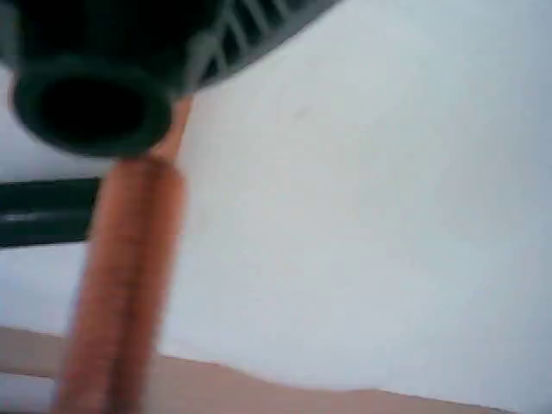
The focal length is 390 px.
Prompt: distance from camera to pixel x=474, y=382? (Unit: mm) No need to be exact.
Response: approx. 174mm

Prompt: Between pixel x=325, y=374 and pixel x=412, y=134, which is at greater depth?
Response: pixel x=325, y=374

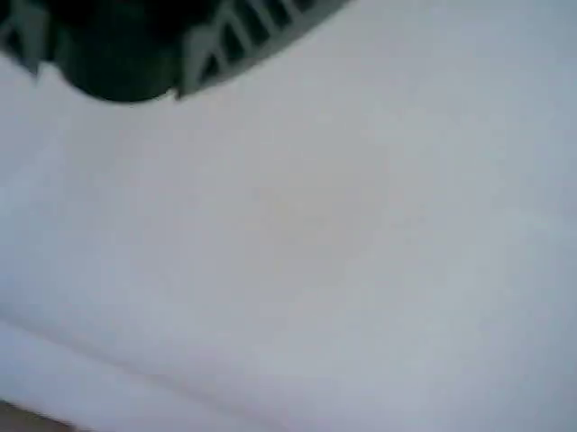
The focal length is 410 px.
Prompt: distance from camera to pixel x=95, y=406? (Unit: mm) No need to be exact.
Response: approx. 174mm

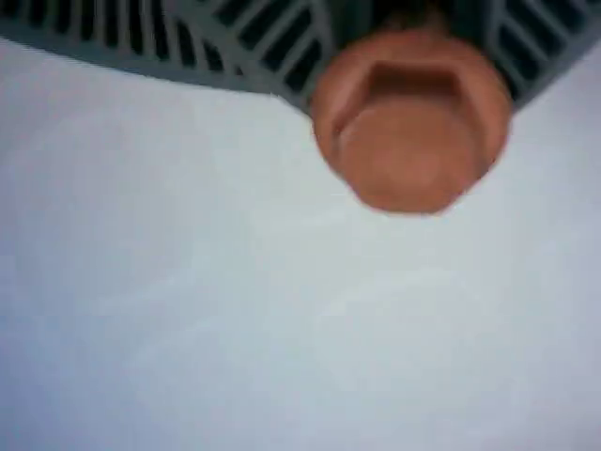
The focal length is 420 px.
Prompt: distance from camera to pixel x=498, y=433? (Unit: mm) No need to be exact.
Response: approx. 203mm

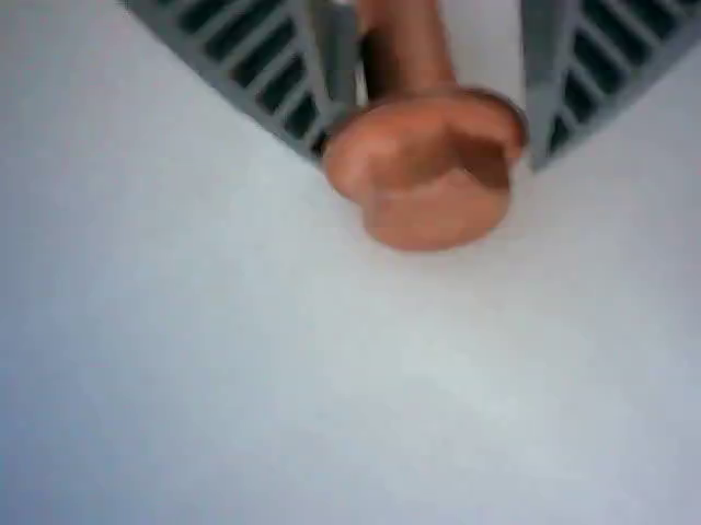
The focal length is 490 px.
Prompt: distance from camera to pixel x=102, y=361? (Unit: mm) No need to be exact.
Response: approx. 151mm

